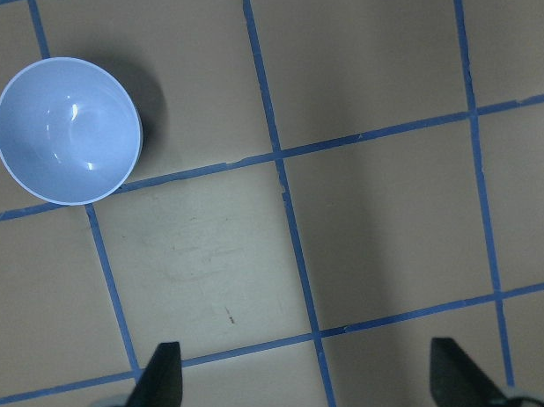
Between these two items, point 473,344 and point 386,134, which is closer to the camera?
point 386,134

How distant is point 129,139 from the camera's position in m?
0.47

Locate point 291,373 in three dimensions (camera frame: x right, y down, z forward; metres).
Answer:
(0.026, 0.223, 0.537)

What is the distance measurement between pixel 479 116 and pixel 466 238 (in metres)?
0.15

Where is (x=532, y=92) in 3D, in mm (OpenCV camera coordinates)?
(315, -134, 493)

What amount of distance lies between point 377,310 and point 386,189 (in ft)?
0.52

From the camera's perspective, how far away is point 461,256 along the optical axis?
1.710 feet

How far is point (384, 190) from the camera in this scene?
1.660 ft

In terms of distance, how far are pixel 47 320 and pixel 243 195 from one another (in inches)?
11.67

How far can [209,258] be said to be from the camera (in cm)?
51.2

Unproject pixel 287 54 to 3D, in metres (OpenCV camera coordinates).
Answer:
(0.018, -0.176, 0.479)

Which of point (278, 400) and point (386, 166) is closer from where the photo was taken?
point (386, 166)

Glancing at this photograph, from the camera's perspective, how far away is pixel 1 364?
0.52 metres

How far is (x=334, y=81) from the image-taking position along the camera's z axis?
485mm

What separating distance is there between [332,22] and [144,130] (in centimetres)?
25.4

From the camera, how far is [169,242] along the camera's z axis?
507mm

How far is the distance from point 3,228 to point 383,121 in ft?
1.57

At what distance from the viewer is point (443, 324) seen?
53.3cm

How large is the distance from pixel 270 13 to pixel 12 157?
0.32 metres

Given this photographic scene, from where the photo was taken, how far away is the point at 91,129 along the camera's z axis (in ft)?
1.56

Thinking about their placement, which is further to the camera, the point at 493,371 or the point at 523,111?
the point at 493,371
